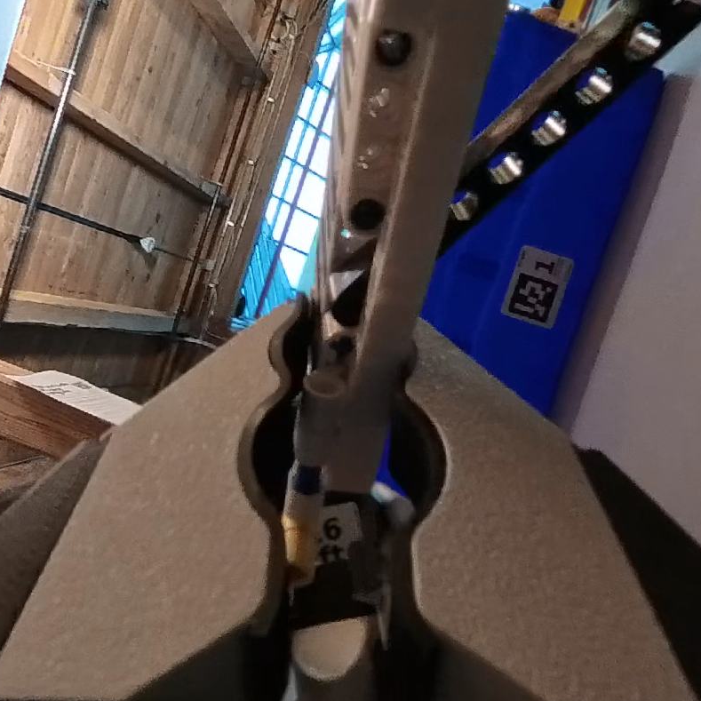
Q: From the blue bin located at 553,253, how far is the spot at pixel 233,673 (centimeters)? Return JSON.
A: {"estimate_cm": 35.8}
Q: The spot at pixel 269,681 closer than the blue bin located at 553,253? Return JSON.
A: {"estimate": true}
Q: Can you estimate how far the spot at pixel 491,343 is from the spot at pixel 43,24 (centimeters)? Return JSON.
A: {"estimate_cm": 429.2}
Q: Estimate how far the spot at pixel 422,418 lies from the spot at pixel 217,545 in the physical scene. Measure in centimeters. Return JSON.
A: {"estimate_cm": 3.5}
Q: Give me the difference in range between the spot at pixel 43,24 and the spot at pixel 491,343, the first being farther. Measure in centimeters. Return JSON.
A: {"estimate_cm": 351.0}
